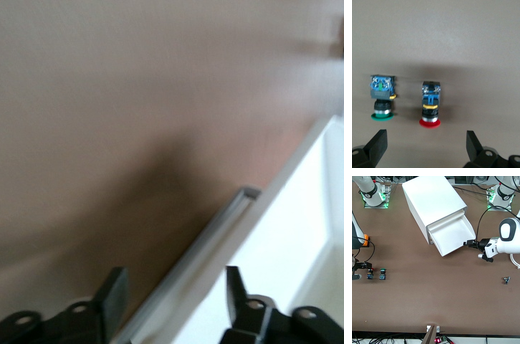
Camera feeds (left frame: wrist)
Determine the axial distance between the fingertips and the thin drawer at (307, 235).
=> 6.5 inches
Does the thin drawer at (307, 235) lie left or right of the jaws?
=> right
